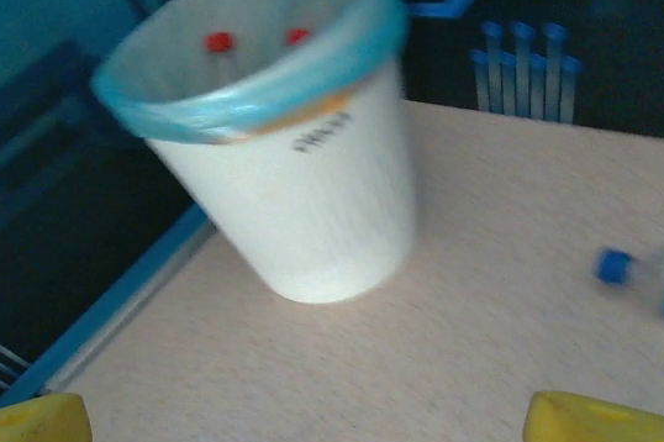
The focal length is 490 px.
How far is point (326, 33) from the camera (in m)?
0.336
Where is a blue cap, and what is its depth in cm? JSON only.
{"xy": [612, 267], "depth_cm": 42.6}
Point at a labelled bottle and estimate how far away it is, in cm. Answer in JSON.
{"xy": [659, 277], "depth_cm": 41.9}
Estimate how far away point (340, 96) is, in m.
0.358
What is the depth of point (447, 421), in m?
0.428
